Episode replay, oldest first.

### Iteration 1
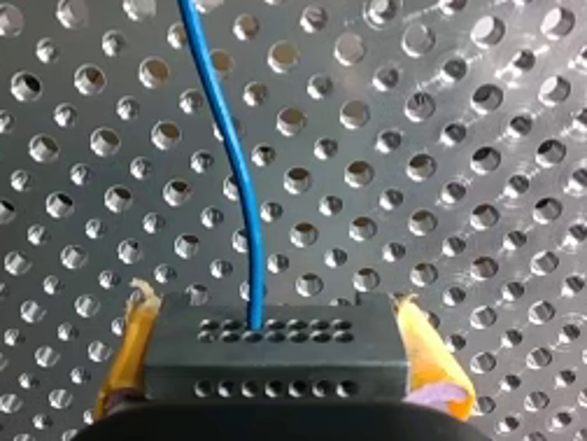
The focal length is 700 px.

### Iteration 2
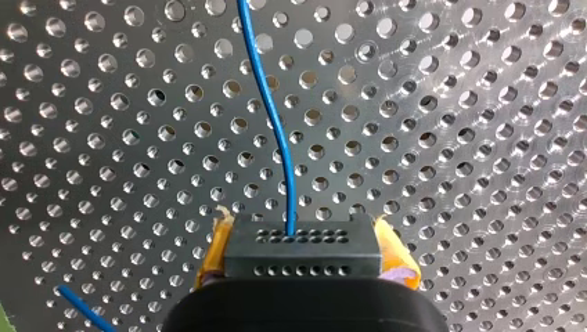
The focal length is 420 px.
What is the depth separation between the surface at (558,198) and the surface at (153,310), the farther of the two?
4.6cm.
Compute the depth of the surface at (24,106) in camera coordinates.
22.4cm.
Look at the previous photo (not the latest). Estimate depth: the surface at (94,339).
25.7cm.
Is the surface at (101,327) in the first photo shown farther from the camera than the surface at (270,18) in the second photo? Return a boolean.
True
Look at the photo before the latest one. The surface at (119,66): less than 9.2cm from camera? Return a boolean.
False
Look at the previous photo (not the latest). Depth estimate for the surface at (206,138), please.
22.4cm.
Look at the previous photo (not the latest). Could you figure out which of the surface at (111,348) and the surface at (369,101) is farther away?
The surface at (111,348).
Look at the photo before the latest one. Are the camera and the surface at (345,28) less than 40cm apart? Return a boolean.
True
